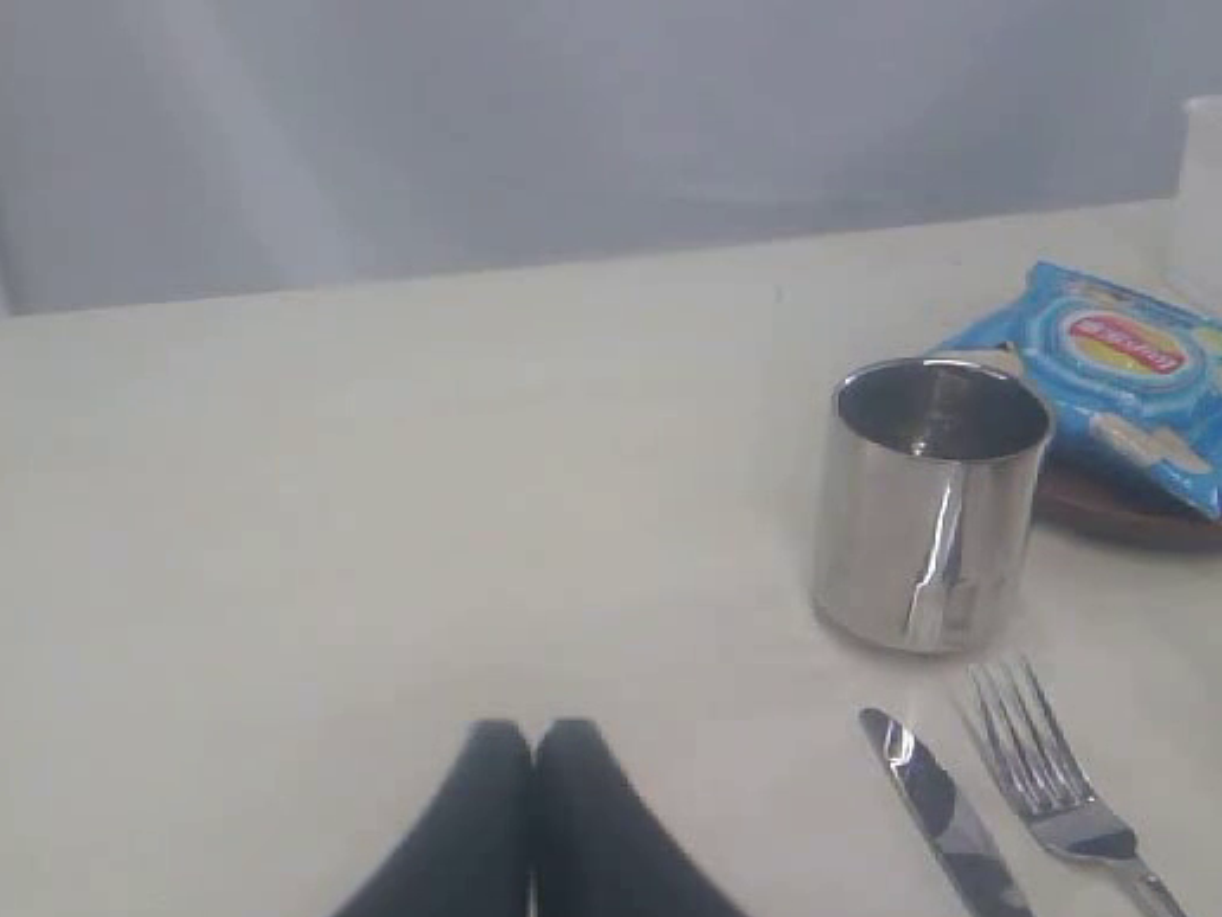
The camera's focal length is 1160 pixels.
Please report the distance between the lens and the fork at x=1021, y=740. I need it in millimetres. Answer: 353 millimetres from the camera.
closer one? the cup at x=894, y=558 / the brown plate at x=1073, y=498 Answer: The cup, by the look of it.
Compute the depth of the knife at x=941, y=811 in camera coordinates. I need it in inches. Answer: It's roughly 13.1 inches from the lens.
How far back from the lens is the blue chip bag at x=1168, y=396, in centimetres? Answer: Around 45.4 centimetres.
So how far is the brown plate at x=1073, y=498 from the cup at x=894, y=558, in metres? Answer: I get 0.121 metres.
